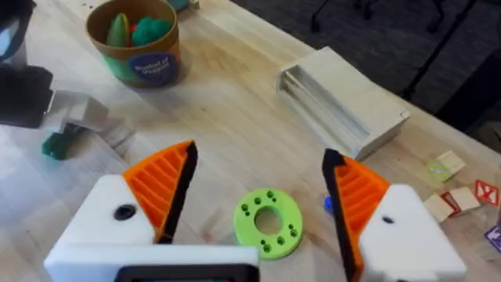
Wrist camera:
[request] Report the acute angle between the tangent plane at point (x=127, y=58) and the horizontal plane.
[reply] 86°.
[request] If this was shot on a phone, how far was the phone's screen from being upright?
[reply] 57°.
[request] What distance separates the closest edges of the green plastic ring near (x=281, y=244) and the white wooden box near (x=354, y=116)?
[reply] 106 mm.
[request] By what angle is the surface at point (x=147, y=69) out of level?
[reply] 83°.
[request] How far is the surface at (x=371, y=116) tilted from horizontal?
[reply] 0°.
